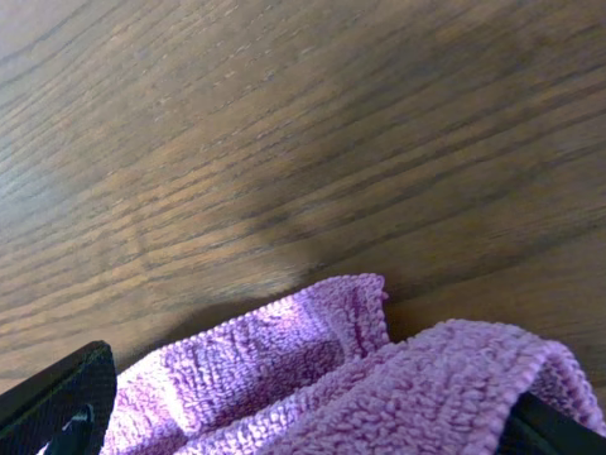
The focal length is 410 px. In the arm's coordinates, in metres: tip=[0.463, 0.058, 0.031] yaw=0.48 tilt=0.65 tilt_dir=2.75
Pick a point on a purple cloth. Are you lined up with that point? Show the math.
Purple cloth: at (292, 381)
Spot straight below the gripper: (319, 346)
Error right in the picture ≈ -0.010 m
Error up in the picture ≈ -0.012 m
Picture right, in the arm's axes = (cos(yaw), sin(yaw)) = (cos(0.48), sin(0.48)) = (0.887, 0.462)
Picture up, in the arm's axes = (-sin(yaw), cos(yaw)) = (-0.462, 0.887)
Move = error right * picture right + error up * picture up = -0.010 * (0.887, 0.462) + (-0.012) * (-0.462, 0.887) = (-0.003, -0.015) m
Goal = tip + move = (0.463, 0.058) + (-0.003, -0.015) = (0.460, 0.043) m
Length of the move = sqrt((-0.003)^2 + (-0.015)^2) = 0.015 m
Lined up (within 0.02 m)? 0.015 < 0.02, so yes
